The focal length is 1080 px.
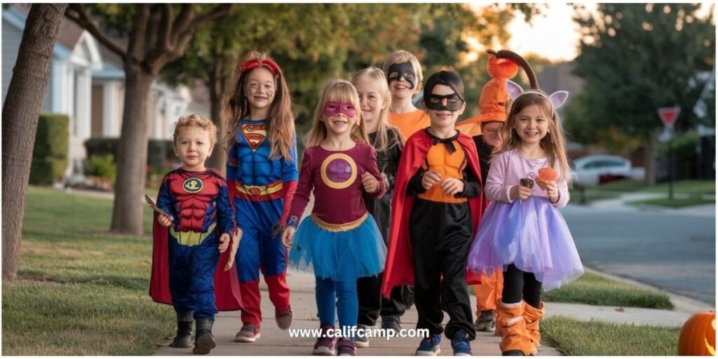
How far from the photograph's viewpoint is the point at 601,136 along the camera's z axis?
56.5 m

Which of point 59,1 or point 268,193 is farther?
point 59,1

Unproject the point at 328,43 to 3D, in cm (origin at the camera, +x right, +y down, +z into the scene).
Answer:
(-55, -247, 1967)

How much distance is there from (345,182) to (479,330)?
180cm

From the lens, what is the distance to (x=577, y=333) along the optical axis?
7.12 metres

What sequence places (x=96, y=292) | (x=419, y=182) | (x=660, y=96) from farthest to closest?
1. (x=660, y=96)
2. (x=96, y=292)
3. (x=419, y=182)

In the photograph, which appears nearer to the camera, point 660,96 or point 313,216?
point 313,216

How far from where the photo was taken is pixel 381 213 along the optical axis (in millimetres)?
7105

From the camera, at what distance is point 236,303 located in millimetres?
6691

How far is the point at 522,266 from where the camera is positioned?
20.1ft

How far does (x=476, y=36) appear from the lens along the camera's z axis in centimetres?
2138

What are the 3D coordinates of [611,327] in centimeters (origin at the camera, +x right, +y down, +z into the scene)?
(177, 104, 760)

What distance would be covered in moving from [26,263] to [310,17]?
868cm

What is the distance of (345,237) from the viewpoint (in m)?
6.26

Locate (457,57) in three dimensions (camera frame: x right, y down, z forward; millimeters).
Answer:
(2935, -3624, 32250)

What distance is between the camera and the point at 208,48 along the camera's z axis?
71.4 feet

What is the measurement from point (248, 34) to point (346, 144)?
13.9 meters

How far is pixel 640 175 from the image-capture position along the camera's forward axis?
51.6m

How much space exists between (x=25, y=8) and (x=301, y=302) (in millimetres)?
18625

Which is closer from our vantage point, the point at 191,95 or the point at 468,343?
the point at 468,343

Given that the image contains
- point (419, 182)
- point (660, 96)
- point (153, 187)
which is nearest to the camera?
point (419, 182)

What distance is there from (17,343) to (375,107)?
102 inches

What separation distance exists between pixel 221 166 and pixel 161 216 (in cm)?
1984
